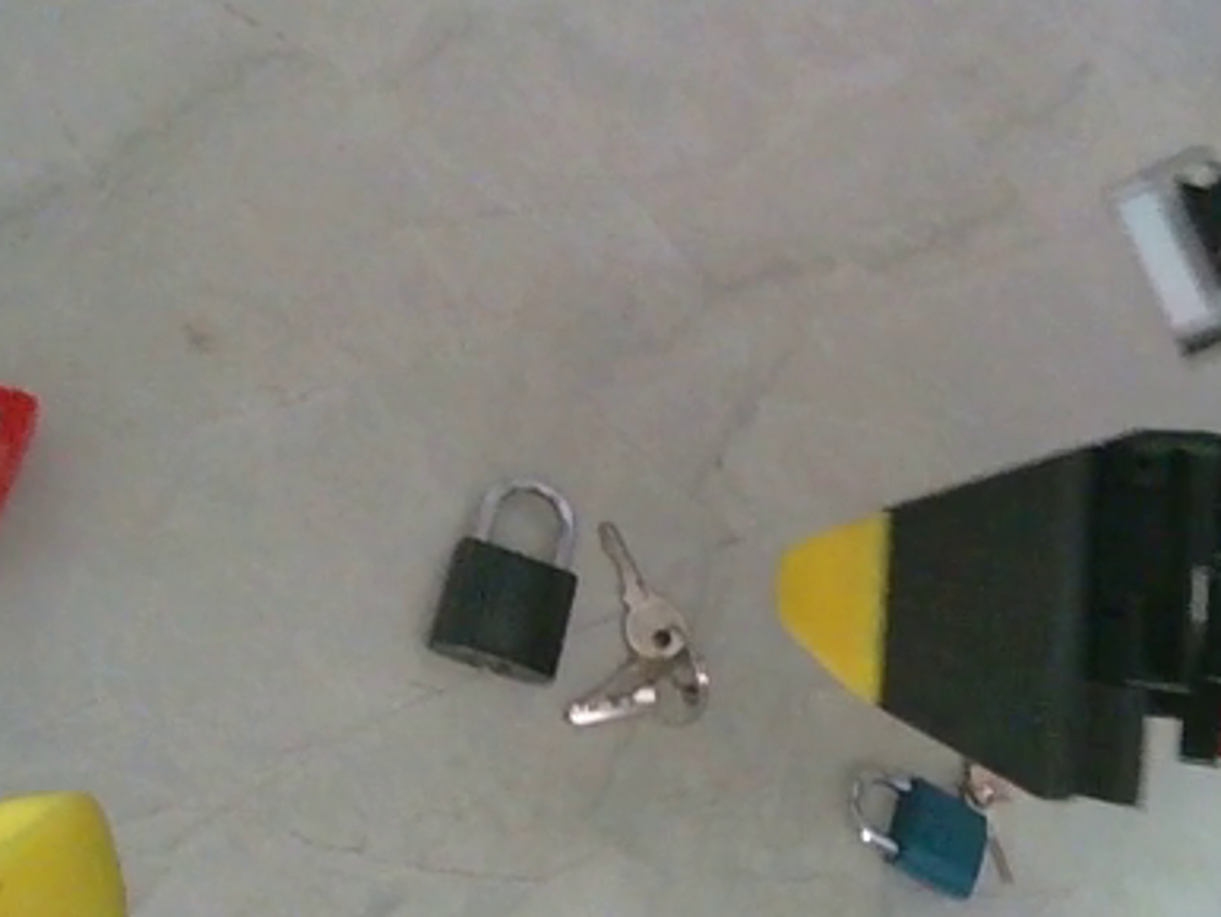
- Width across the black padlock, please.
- Maybe 3.2 cm.
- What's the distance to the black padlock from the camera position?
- Approximately 30.1 cm.
